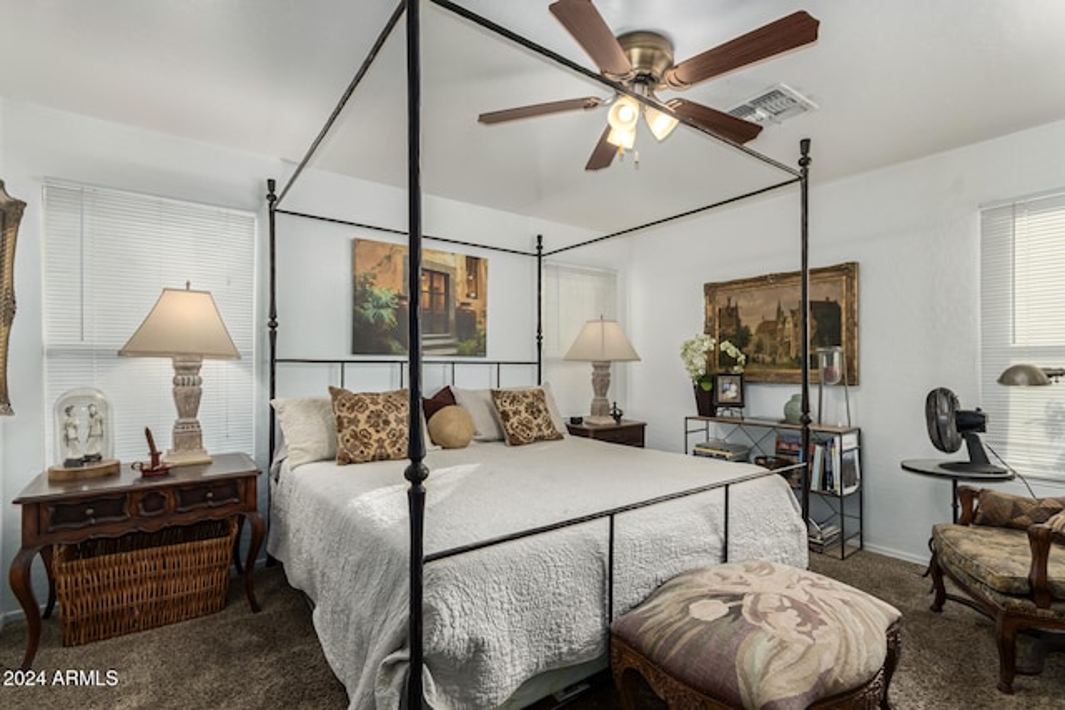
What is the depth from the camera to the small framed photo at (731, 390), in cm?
389.5
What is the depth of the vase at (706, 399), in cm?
401.2
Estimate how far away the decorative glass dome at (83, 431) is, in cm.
230.5
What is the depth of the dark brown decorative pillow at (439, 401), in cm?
323.2
